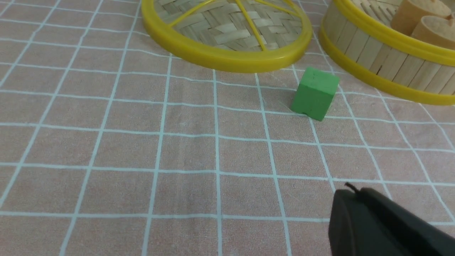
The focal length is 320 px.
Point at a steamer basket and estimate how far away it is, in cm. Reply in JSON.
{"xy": [233, 36], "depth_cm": 36.6}
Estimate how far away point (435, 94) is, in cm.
36.6
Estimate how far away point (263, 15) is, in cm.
40.2
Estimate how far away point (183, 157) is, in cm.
26.1
